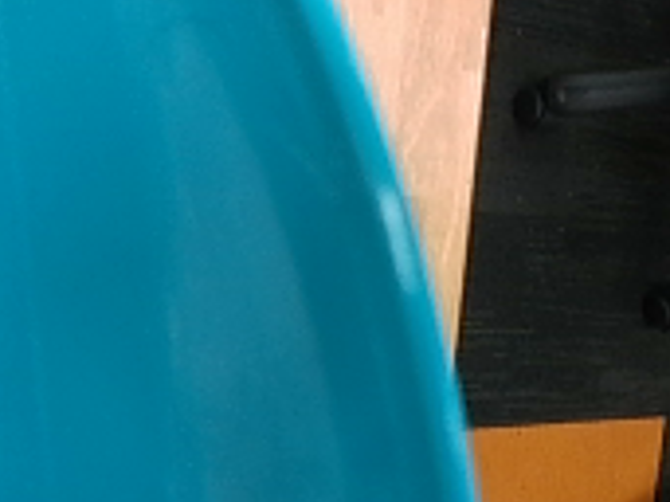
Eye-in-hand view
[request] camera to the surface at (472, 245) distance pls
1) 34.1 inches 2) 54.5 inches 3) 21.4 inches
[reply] 2
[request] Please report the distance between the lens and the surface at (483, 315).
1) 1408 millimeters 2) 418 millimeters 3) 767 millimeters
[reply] 1
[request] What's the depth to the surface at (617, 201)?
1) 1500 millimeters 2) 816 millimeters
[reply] 1
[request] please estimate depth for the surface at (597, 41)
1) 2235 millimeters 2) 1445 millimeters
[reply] 2
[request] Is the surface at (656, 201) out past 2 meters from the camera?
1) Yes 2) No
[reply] 2
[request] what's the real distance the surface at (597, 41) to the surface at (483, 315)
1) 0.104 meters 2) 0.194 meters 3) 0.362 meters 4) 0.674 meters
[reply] 3
